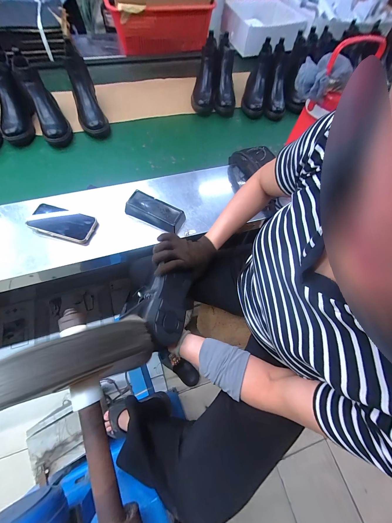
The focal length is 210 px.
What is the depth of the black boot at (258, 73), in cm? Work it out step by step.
Edge pixels: (267, 37), (253, 119)
Actual span across the view ≈ 34.8 cm
Span in pixels = √((267 − 253)² + (119 − 37)²) = 83 px
Distance = focal length × actual span ÷ span in pixels = 210 × 34.8 ÷ 83 = 88.0 cm
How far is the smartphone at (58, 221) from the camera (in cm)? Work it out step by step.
Edge pixels: (32, 215), (94, 232)
Actual span across the view ≈ 16.7 cm
Span in pixels = √((94 − 32)² + (232 − 215)²) = 64 px
Distance = focal length × actual span ÷ span in pixels = 210 × 16.7 ÷ 64 = 54.8 cm
